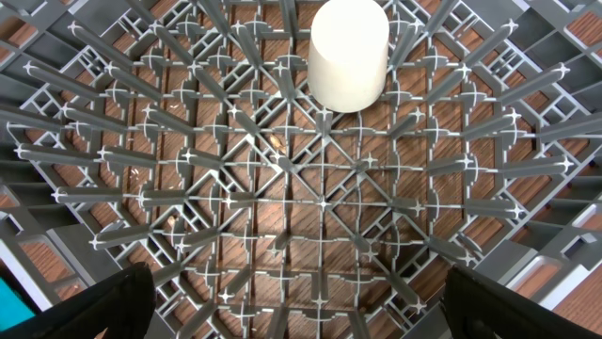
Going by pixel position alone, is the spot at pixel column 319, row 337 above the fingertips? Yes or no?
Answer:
no
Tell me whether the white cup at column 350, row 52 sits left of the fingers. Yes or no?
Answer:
no
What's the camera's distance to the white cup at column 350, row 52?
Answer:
about 0.220 m
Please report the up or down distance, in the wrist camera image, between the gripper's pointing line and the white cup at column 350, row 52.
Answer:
up: 0.056 m
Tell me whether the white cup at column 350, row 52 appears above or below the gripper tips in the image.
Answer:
above
